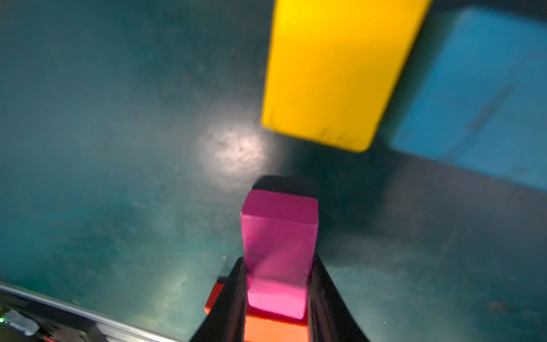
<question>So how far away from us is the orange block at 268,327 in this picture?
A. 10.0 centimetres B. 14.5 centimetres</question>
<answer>A</answer>
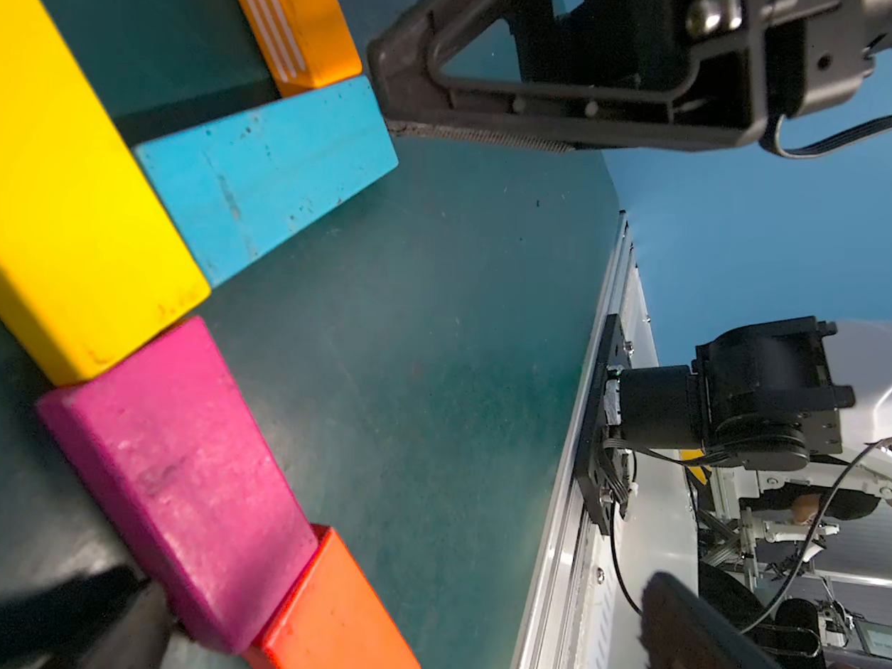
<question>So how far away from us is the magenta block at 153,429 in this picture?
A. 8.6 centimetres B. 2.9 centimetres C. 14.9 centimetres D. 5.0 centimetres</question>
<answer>A</answer>
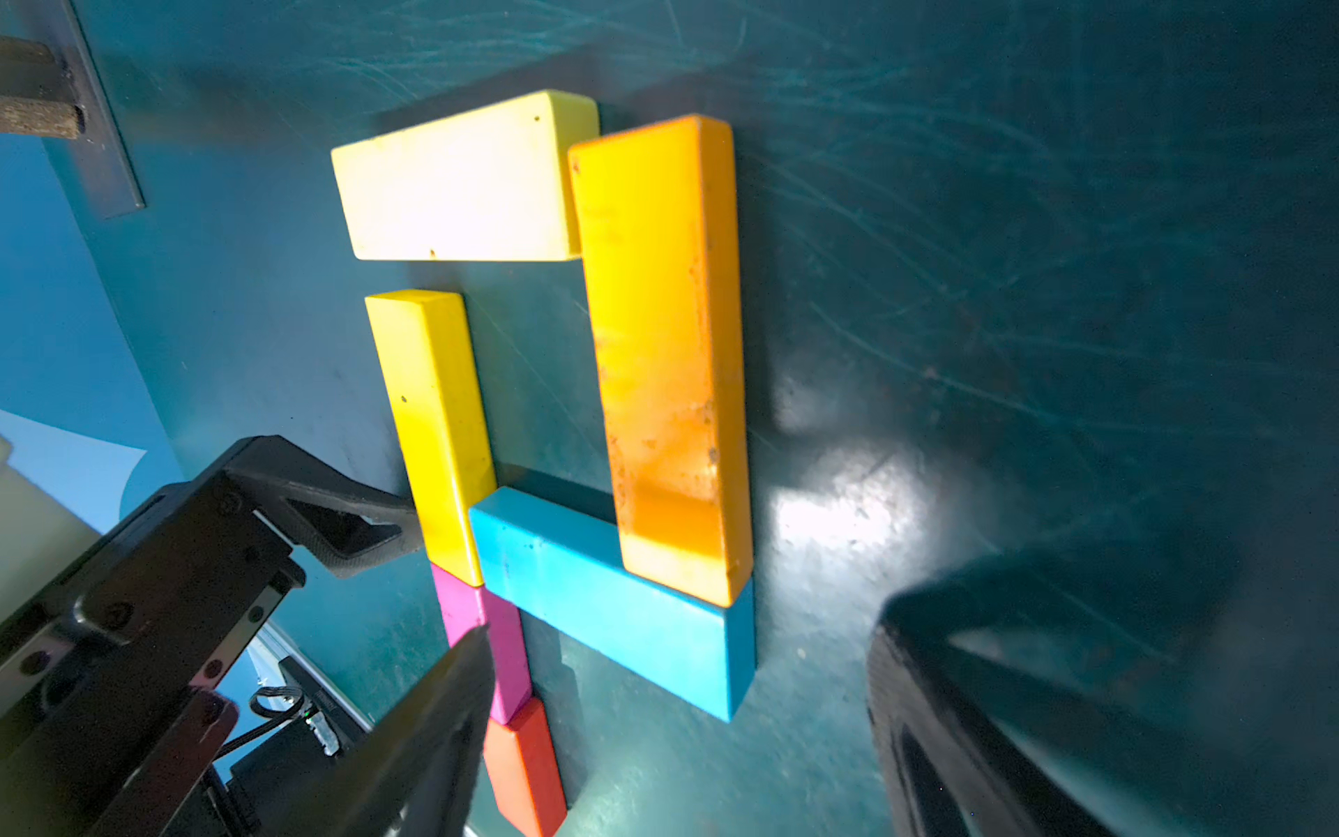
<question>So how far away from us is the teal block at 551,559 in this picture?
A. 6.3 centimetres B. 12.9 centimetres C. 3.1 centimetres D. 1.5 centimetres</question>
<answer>B</answer>
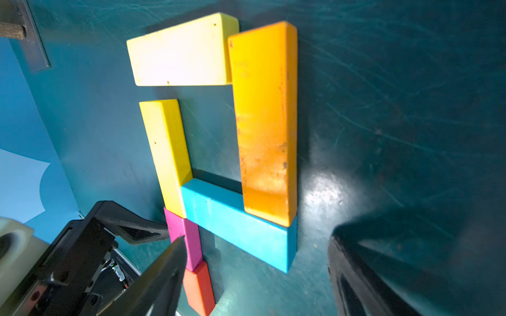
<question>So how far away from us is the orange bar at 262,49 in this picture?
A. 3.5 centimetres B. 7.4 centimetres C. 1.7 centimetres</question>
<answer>B</answer>
